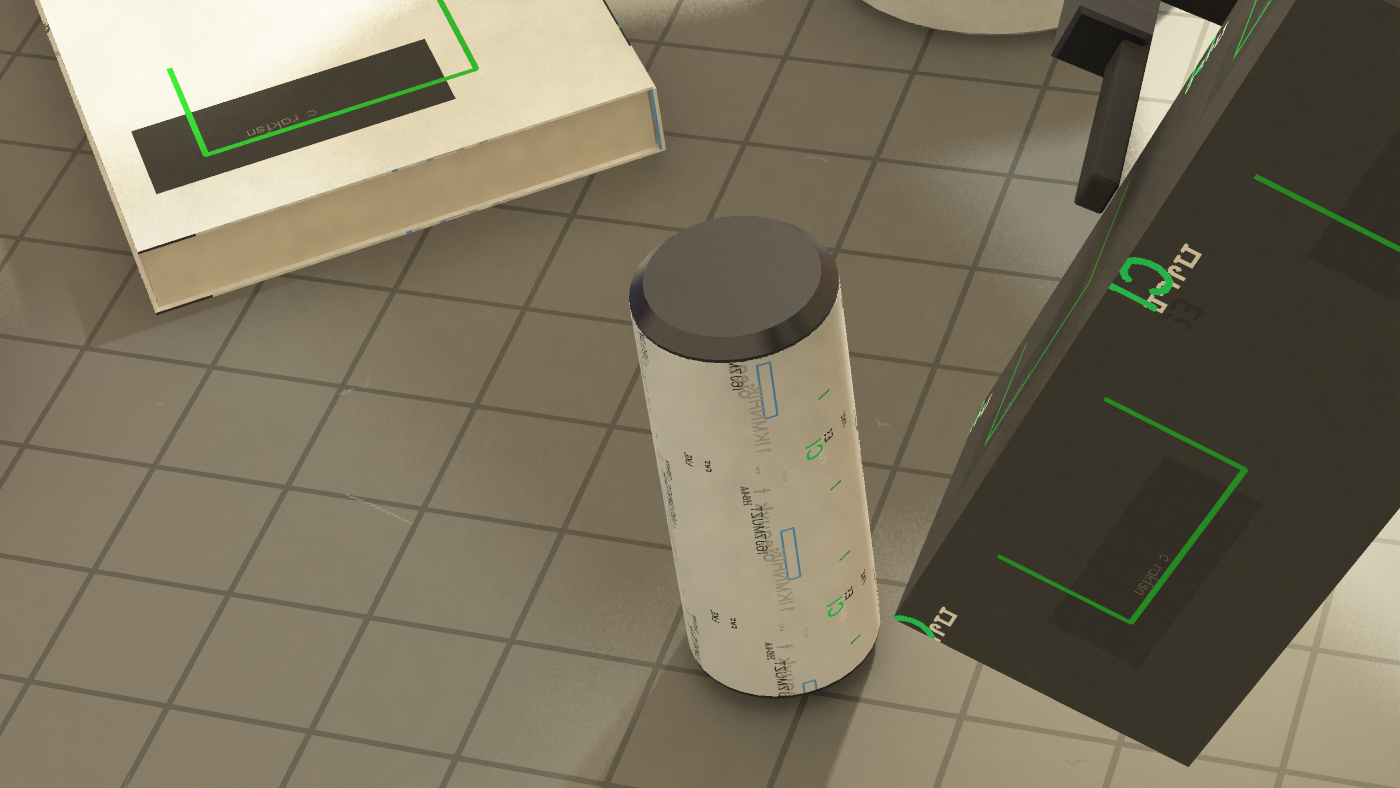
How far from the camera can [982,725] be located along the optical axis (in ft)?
3.253

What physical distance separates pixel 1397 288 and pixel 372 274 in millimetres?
525

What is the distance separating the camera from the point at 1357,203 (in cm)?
66.8

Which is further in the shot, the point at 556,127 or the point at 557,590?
the point at 556,127

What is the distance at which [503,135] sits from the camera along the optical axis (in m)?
1.151

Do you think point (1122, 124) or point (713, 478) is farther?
point (713, 478)

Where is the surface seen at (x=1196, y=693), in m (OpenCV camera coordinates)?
(0.104, 0.063, 0.779)

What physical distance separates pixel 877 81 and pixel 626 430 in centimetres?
16.9

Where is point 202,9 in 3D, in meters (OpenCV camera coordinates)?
(-0.162, -0.125, 1.215)

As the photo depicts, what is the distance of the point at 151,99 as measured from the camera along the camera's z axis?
118.4cm

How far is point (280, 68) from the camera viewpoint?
118.8cm

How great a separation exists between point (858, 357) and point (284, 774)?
8.50 inches

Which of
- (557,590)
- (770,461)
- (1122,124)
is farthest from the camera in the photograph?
(557,590)

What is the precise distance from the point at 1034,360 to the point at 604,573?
0.298 metres

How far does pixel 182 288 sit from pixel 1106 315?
499mm

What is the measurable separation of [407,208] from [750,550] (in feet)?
0.801

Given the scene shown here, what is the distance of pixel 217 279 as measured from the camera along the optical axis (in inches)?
45.32

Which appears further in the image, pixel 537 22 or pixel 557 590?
pixel 537 22

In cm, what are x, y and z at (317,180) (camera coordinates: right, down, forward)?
(-11.8, -6.6, 114.5)

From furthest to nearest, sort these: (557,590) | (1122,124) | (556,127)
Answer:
(556,127) → (557,590) → (1122,124)

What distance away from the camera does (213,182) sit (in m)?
1.151

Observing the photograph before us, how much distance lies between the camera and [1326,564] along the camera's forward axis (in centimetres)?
73.8

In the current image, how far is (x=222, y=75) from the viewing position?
3.900 feet
